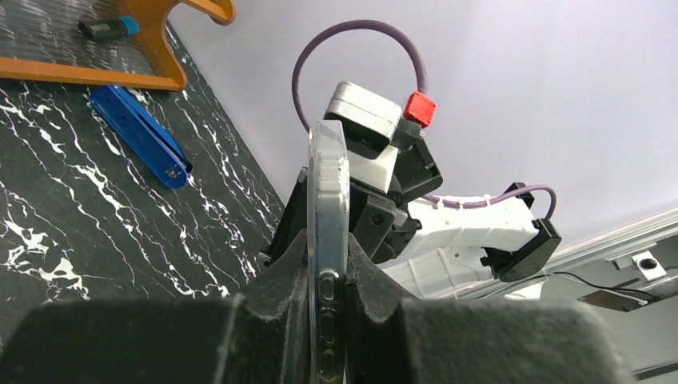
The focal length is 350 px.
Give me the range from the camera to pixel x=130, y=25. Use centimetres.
~51 cm

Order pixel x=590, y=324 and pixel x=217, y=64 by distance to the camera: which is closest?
Pixel x=590, y=324

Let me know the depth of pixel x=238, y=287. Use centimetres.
~52 cm

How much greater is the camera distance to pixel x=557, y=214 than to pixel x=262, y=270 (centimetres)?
~16 cm

